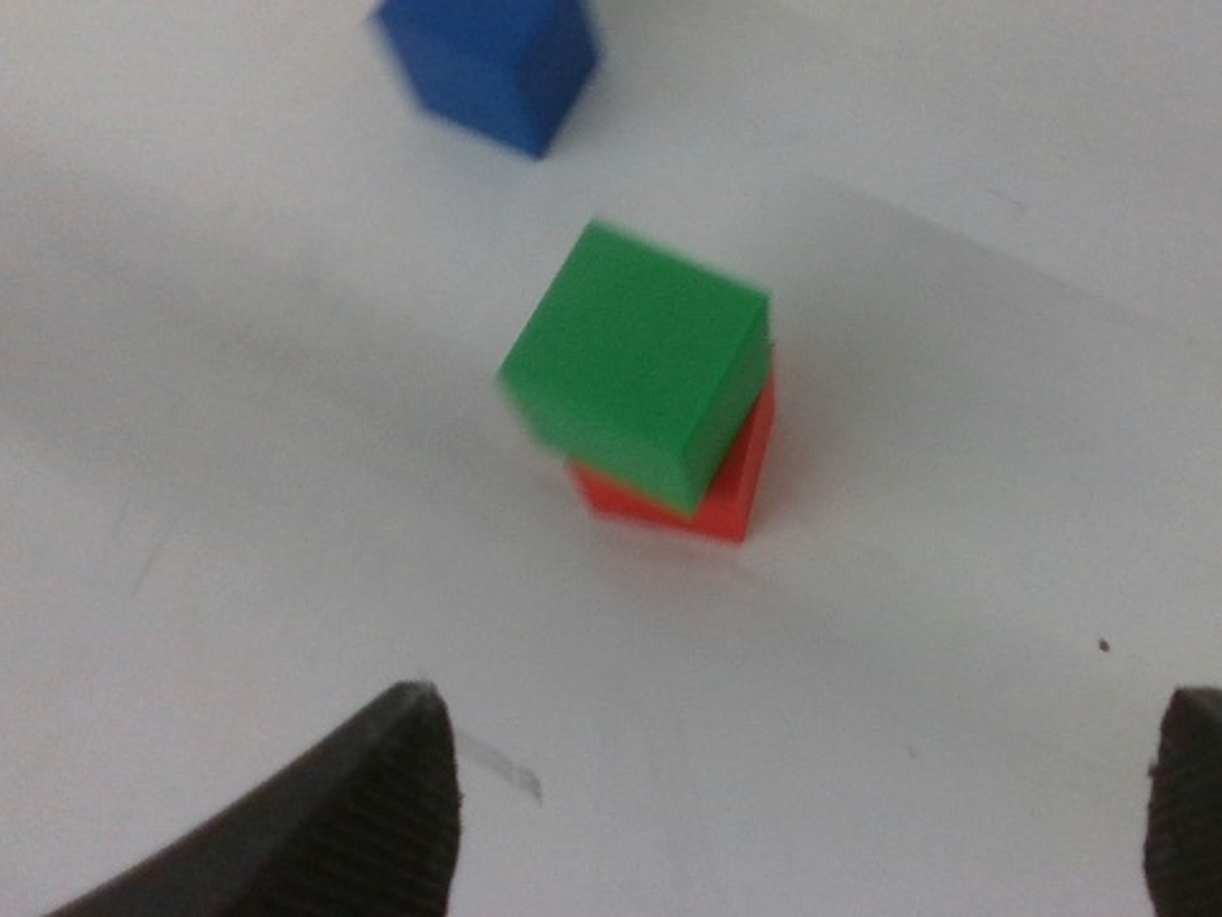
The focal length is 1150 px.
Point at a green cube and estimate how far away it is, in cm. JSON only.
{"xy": [635, 357], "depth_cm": 29.0}
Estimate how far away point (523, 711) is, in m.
0.36
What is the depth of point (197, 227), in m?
0.41
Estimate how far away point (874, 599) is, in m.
0.36
